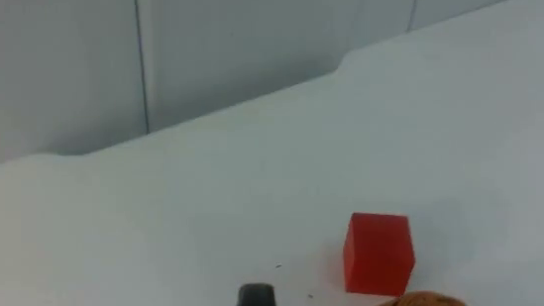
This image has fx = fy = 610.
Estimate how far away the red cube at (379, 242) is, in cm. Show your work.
Real size: about 6.8 cm
Endpoints: (376, 294), (382, 214)
Apparent size = sqrt((382 - 376)^2 + (294 - 214)^2) = 80 px
Depth = focal length * real size / apparent size = 610 * 6.8 / 80 = 51.9 cm
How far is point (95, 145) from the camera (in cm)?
69.1
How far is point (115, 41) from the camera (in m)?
0.622
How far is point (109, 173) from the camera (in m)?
0.641
